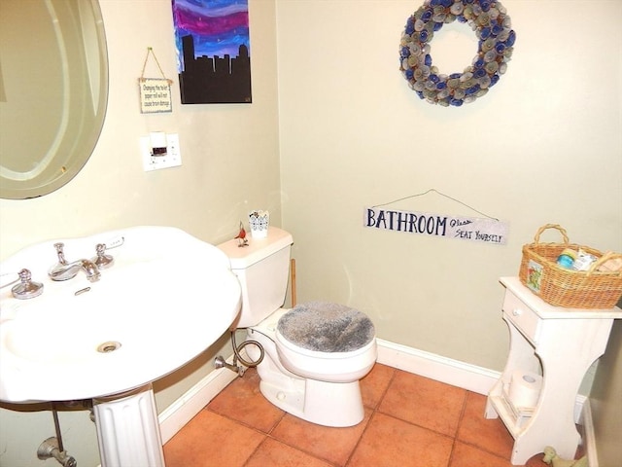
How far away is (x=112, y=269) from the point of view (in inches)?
47.9

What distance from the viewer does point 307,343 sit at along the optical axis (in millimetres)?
1630

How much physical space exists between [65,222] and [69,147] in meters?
0.22

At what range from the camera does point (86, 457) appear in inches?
55.0

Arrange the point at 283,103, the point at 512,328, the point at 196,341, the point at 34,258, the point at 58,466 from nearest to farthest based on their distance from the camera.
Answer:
the point at 196,341 → the point at 34,258 → the point at 58,466 → the point at 512,328 → the point at 283,103

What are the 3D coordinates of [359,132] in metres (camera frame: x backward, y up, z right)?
(-1.90, 0.46, 0.22)

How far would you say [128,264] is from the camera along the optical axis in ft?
4.19

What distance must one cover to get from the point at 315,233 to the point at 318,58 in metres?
0.85

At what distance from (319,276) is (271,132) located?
31.0 inches

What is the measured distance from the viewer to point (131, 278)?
124cm

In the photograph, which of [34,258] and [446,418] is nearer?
[34,258]

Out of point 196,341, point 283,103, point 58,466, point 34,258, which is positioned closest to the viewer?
point 196,341

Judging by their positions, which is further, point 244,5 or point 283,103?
point 283,103

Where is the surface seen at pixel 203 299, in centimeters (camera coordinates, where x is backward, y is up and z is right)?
(-119, -19, -31)

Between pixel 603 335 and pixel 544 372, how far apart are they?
9.2 inches

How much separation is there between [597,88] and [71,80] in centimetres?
172

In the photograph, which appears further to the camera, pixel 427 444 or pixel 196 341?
pixel 427 444

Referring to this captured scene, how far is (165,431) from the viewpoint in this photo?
5.51 ft

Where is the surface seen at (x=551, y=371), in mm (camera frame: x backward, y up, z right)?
(-1480, -494, 865)

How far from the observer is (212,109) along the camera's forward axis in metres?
1.67

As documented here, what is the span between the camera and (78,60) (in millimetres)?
1188

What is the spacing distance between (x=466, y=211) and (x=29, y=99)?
159 centimetres

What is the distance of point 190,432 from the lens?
1752 mm
